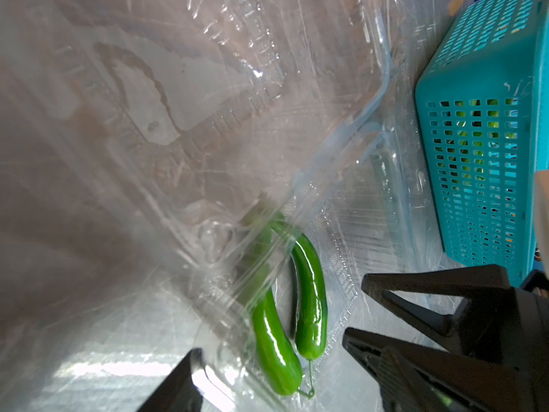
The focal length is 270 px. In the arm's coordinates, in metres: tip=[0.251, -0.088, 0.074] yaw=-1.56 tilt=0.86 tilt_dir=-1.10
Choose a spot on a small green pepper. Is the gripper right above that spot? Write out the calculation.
Small green pepper: at (280, 363)
Spot straight below the gripper: (209, 305)
Offset right in the picture ≈ 0.032 m
Offset up in the picture ≈ -0.037 m
Picture right, in the arm's axes = (cos(yaw), sin(yaw)) = (cos(-1.56), sin(-1.56)) = (0.011, -1.000)
Picture up, in the arm's axes = (-sin(yaw), cos(yaw)) = (1.000, 0.011)
Move = offset right × picture right + offset up × picture up = 0.032 × (0.011, -1.000) + (-0.037) × (1.000, 0.011) = (-0.037, -0.032) m
Goal = tip + move = (0.251, -0.088) + (-0.037, -0.032) = (0.214, -0.120) m
Distance to move = √((-0.037)² + (-0.032)²) = 0.049 m
Lined up (within 0.02 m)? 0.049 ≥ 0.02, so no
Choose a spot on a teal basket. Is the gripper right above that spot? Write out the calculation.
Teal basket: at (487, 83)
Spot straight below the gripper: (209, 305)
Offset right in the picture ≈ 0.223 m
Offset up in the picture ≈ 0.135 m
Picture right, in the arm's axes = (cos(yaw), sin(yaw)) = (cos(-1.56), sin(-1.56)) = (0.011, -1.000)
Picture up, in the arm's axes = (-sin(yaw), cos(yaw)) = (1.000, 0.011)
Move = offset right × picture right + offset up × picture up = 0.223 × (0.011, -1.000) + 0.135 × (1.000, 0.011) = (0.137, -0.222) m
Goal = tip + move = (0.251, -0.088) + (0.137, -0.222) = (0.388, -0.310) m
Distance to move = √(0.137² + (-0.222)²) = 0.261 m
Lined up (within 0.02 m)? 0.261 ≥ 0.02, so no
